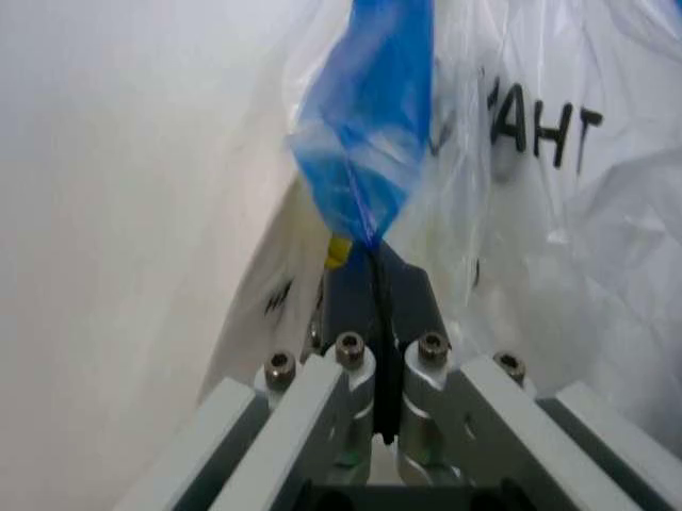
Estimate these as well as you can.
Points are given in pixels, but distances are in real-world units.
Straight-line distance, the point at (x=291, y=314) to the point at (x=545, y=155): 23.5 cm.
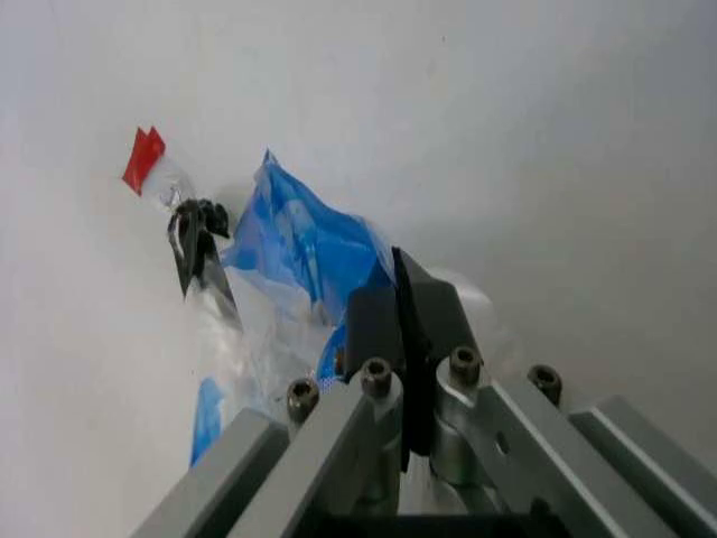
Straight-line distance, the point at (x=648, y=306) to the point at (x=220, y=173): 39.9 cm.
